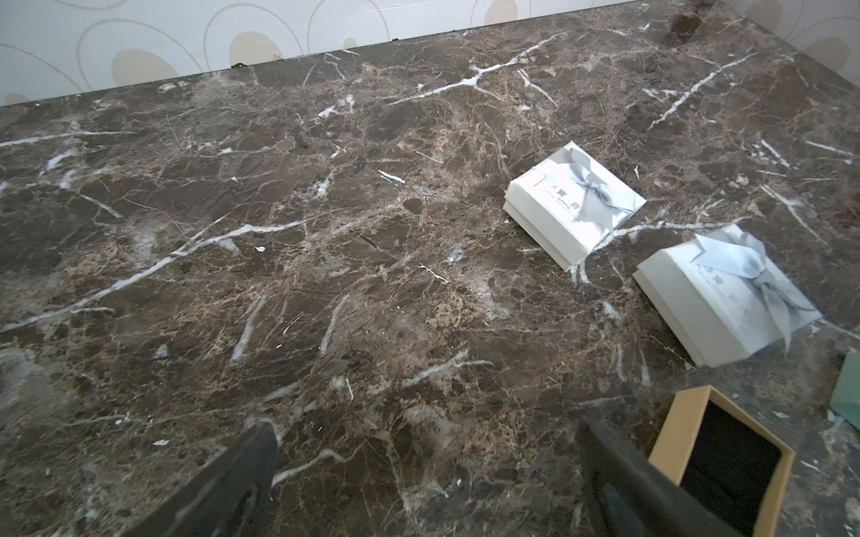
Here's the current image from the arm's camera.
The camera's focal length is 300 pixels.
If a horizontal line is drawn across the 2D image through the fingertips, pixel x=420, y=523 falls below it.
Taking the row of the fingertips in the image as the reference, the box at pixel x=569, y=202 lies above it.
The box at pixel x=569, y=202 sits 18.5cm from the gripper's fingertips.
